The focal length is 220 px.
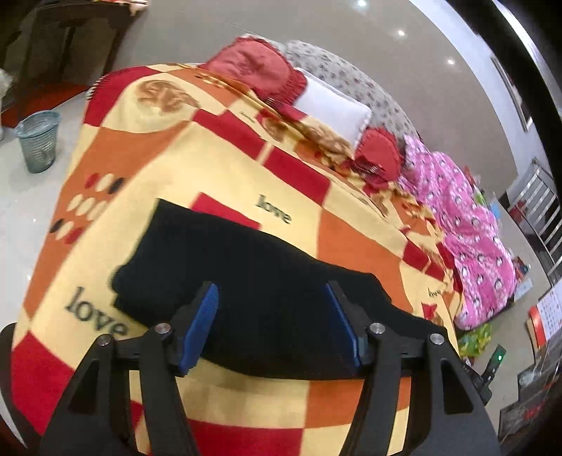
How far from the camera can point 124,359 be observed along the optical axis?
2.23 inches

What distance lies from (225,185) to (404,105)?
1.372m

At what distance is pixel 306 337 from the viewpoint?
165 millimetres

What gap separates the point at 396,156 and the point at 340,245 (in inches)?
31.90

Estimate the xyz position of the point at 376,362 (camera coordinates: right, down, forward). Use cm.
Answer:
(3.5, 4.4, 5.6)

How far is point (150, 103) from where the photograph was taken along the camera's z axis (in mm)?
352

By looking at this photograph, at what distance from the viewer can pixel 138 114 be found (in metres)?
0.336

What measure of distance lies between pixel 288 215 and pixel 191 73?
0.665m

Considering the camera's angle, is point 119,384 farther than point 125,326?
No

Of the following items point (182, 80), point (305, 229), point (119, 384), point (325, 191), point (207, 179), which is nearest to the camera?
point (119, 384)

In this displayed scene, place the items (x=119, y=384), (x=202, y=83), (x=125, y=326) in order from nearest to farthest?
(x=119, y=384)
(x=125, y=326)
(x=202, y=83)

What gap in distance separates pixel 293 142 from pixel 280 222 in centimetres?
53.7

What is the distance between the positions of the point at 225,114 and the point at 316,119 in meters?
0.391

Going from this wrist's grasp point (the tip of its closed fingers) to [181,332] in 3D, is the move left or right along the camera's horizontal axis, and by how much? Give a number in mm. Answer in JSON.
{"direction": "left", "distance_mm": 34}

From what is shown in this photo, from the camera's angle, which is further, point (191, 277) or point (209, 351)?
point (191, 277)

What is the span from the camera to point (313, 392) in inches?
6.50

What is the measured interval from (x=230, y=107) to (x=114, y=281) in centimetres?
58.6

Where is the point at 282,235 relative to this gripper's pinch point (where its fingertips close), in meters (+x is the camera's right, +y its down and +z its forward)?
(0.017, -0.026, 0.158)

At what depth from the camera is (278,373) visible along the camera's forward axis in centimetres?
15.1

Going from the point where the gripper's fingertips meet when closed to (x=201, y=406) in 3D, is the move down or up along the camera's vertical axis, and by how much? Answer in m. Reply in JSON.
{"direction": "down", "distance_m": 0.099}

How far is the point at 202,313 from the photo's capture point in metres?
0.089

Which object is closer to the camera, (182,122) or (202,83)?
(182,122)

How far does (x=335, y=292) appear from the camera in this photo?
10.3cm

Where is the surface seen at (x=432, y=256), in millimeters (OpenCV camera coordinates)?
(625, 106, 655)

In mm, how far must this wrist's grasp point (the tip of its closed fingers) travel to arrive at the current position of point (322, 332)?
86

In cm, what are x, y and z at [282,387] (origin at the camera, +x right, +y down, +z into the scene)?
(1.2, 14.3, 15.7)

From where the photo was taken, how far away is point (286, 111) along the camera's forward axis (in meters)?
0.698
